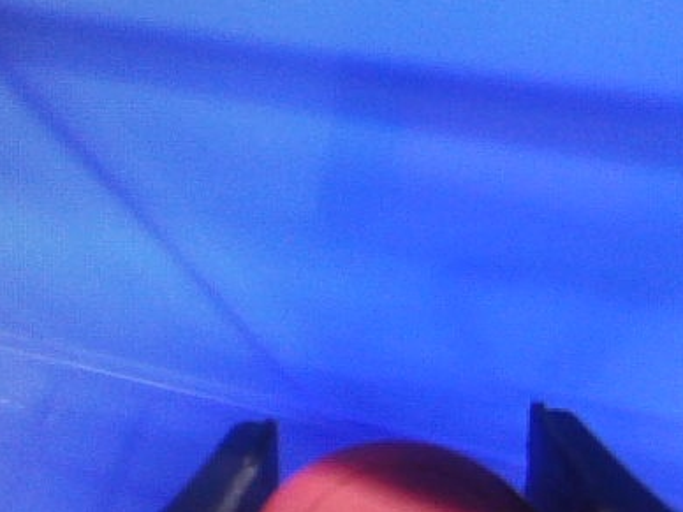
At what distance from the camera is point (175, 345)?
150 millimetres

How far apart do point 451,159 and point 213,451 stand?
0.055 meters

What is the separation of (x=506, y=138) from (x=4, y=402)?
16.4cm

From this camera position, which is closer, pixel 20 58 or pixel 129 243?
pixel 20 58

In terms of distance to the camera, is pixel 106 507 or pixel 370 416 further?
pixel 106 507

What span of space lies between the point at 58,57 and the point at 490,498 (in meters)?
0.070

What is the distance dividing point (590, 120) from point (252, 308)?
0.227ft

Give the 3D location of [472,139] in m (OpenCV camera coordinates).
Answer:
(0.010, -0.009, 0.062)

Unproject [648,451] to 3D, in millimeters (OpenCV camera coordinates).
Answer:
(45, 28, 124)

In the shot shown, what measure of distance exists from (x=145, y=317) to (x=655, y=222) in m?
0.092

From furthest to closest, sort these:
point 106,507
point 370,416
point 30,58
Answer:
point 106,507
point 370,416
point 30,58

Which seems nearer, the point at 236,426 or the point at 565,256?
the point at 565,256

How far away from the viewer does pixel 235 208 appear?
87mm

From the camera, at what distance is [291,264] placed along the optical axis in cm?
9.7

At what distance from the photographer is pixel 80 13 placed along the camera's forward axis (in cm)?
6.4

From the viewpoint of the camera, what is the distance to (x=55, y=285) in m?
0.136

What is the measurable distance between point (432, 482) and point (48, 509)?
0.351ft

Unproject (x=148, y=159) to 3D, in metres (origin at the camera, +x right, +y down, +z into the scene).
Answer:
(-0.018, -0.009, 0.083)

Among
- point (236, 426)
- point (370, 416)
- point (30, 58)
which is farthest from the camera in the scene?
point (370, 416)

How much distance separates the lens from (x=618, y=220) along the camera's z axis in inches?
2.63

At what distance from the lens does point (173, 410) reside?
0.185 m

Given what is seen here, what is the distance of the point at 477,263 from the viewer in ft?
0.268

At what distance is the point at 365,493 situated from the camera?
105mm
